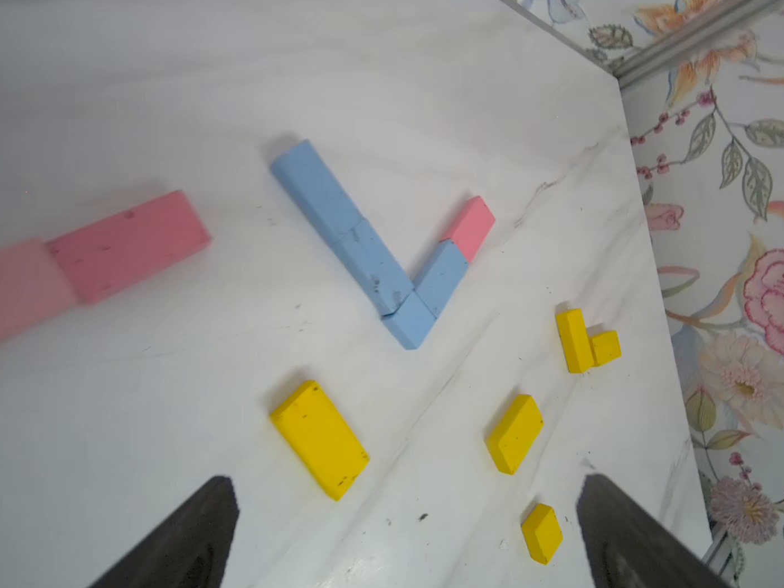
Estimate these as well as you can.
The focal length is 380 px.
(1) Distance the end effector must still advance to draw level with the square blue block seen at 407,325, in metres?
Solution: The square blue block seen at 407,325: 0.165m.
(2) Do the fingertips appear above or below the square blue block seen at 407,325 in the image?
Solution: In the image, the fingertips are below the square blue block seen at 407,325.
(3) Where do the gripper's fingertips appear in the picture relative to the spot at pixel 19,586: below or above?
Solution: In the picture, the gripper's fingertips are above the spot at pixel 19,586.
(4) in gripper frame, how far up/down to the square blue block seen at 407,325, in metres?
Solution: It's 0.057m down.
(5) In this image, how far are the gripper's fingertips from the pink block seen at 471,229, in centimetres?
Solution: 25.7cm in a straight line.
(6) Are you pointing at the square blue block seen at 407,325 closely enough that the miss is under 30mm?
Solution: Nope.
